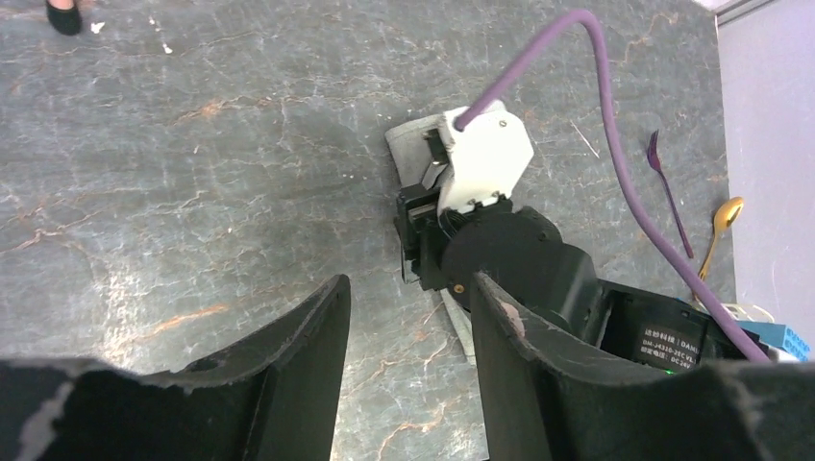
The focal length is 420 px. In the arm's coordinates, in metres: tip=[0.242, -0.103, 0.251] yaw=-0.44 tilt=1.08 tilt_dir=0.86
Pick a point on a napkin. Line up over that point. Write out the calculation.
Napkin: pixel (408, 144)
Going straight down, the gripper lands at: (286, 287)
Gap right in the image ≈ 0.109 m
Gap up in the image ≈ 0.140 m
Image right, in the arm's axes = (cos(yaw), sin(yaw)) = (cos(-0.44), sin(-0.44)) = (0.905, -0.426)
Image up, in the arm's axes = (-sin(yaw), cos(yaw)) = (0.426, 0.905)
Move = gap right × image right + gap up × image up = 0.109 × (0.905, -0.426) + 0.140 × (0.426, 0.905) = (0.158, 0.080) m
Target = tip + move = (0.242, -0.103) + (0.158, 0.080) = (0.400, -0.023) m
Distance to move = √(0.158² + 0.080²) = 0.177 m
Lined up before moving (within 0.02 m)? 0.177 ≥ 0.02, so no
